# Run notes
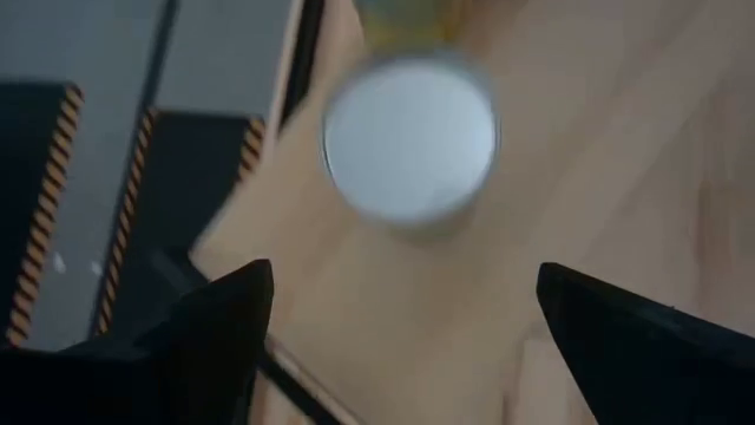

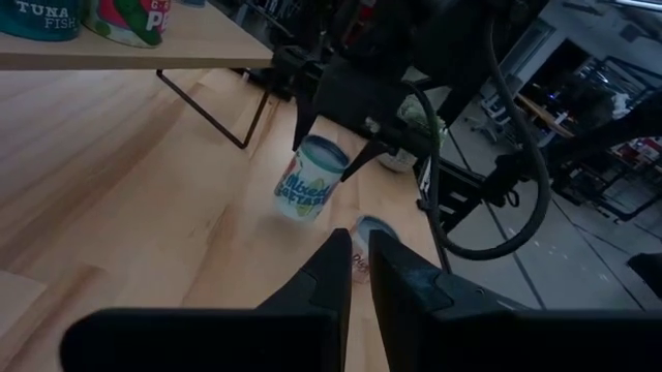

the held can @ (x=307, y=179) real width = 0.06 m
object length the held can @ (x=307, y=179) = 0.10 m
